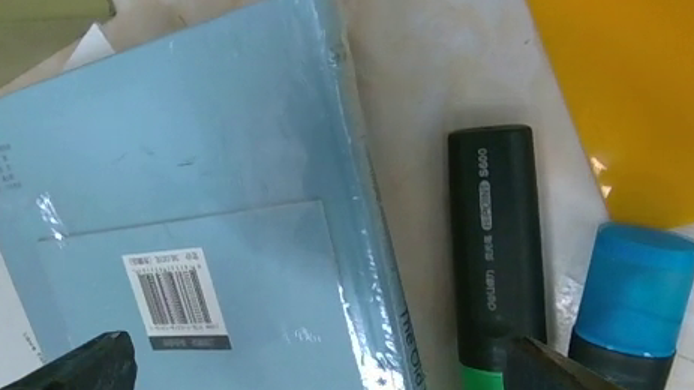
<question>Suppose an object were set at the exact midpoint of the blue-capped marker at pixel <627, 300> and the pale blue book at pixel <237, 345>. Would it show up right of the blue-capped marker at pixel <627, 300> in the image?</question>
<answer>No</answer>
<question>Which way, left or right in the camera view, would the blue-capped marker at pixel <627, 300> need to slide to close the horizontal gap with the pale blue book at pixel <237, 345>?</question>
<answer>Left</answer>
